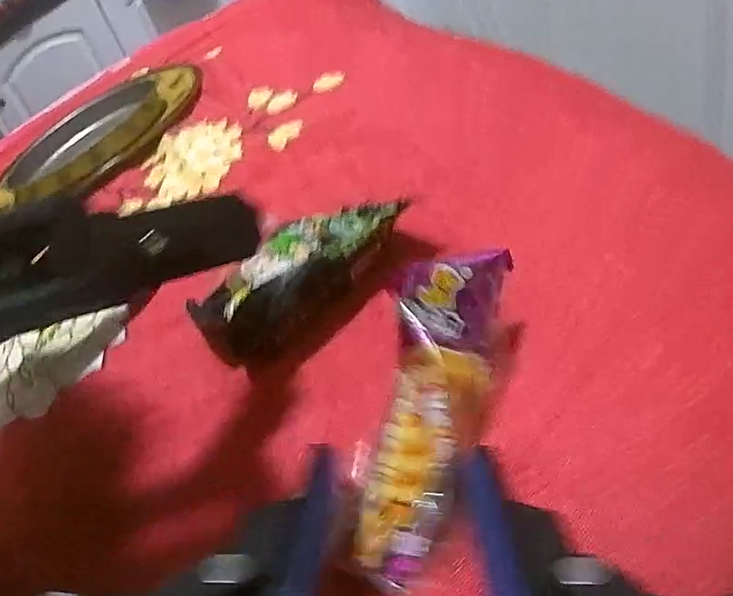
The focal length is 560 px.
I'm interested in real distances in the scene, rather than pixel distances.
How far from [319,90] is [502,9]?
979mm

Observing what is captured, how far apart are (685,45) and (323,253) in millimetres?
728

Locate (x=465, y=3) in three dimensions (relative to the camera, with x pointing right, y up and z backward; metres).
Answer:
(0.229, 0.719, -1.201)

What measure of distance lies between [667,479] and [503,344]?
0.056m

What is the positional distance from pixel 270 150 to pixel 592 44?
81.6cm

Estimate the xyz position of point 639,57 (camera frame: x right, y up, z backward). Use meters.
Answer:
(0.420, 0.384, -0.739)

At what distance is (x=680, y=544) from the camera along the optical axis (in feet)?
0.316

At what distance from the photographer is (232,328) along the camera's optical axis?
15.9 cm

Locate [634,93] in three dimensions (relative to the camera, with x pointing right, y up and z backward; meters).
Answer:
(0.436, 0.344, -0.799)

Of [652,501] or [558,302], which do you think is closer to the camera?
[652,501]

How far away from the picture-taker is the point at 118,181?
0.299m

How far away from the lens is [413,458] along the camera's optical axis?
11.4 cm

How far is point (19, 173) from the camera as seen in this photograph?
1.200 ft

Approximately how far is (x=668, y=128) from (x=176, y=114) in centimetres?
28.2

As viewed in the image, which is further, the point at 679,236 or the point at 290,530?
the point at 679,236

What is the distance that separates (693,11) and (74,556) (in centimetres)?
81.5

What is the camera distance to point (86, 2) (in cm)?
119.2

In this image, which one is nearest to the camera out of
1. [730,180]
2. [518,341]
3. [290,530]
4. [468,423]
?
[290,530]

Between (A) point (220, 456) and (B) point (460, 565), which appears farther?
(A) point (220, 456)

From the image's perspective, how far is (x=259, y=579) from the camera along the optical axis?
0.259ft

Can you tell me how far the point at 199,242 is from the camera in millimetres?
130

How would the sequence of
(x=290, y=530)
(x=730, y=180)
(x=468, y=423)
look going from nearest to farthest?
1. (x=290, y=530)
2. (x=468, y=423)
3. (x=730, y=180)

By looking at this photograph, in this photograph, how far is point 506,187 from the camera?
18.7 cm
